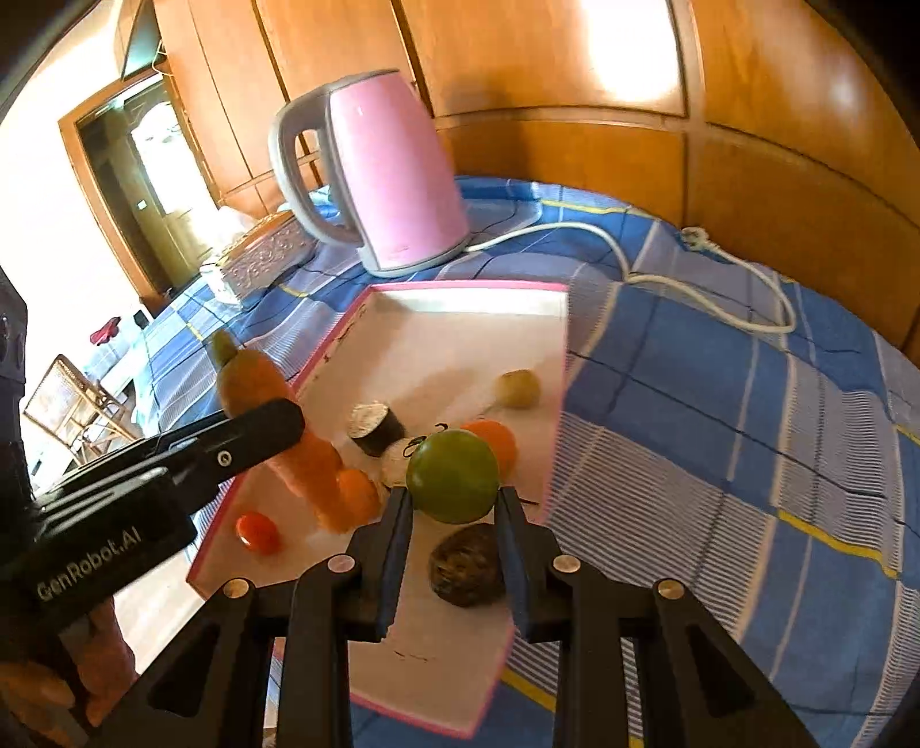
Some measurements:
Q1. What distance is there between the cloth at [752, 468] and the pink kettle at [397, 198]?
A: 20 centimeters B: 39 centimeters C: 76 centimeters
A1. B

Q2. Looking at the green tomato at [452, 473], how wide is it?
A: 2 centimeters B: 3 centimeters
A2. B

